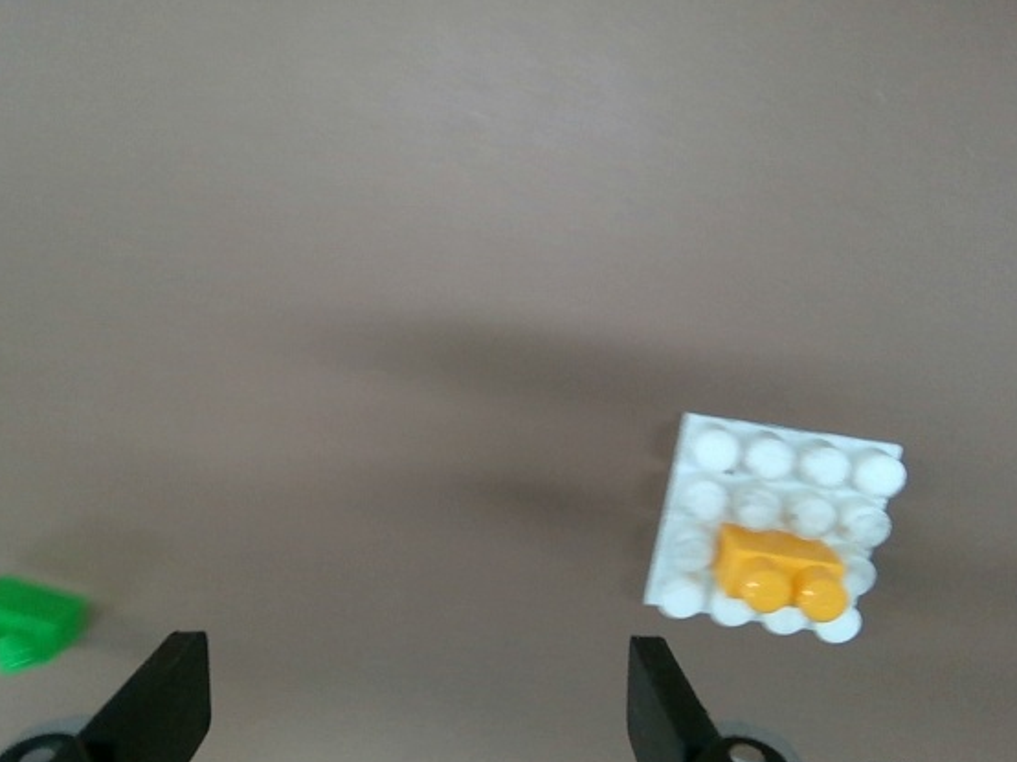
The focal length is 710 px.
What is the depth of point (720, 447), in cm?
40.9
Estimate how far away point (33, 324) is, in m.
0.45
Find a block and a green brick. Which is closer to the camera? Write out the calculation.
Block: at (779, 568), depth: about 39.4 cm
Green brick: at (11, 617), depth: about 45.7 cm
Compare the depths: 39.4 < 45.7
Closer to the camera: block
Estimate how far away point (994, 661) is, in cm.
44.8
